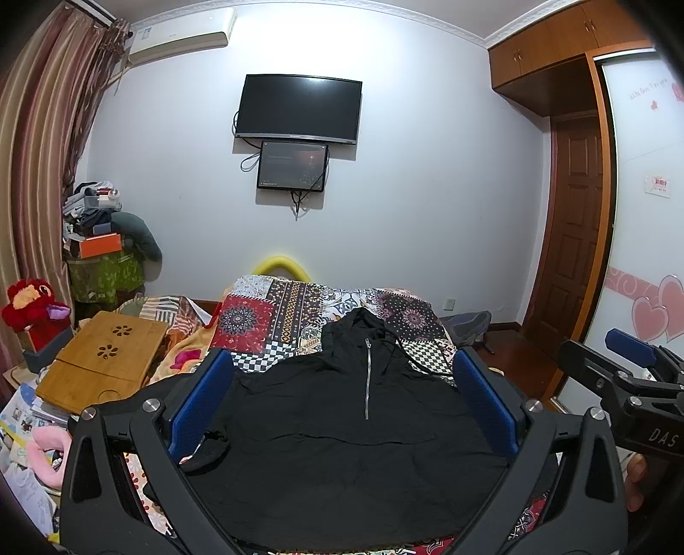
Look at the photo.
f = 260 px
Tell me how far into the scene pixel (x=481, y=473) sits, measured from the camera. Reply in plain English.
26 centimeters, roughly.
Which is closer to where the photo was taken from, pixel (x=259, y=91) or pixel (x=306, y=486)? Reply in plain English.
Pixel (x=306, y=486) is nearer.
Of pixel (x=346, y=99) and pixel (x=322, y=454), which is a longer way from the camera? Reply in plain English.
Pixel (x=346, y=99) is further away.
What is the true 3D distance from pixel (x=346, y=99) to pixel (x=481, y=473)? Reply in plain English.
approx 166 centimeters
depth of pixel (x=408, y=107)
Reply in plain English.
Pixel (x=408, y=107) sits about 138 centimeters away.
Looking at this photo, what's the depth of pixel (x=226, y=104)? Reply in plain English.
Its depth is about 122 centimeters.
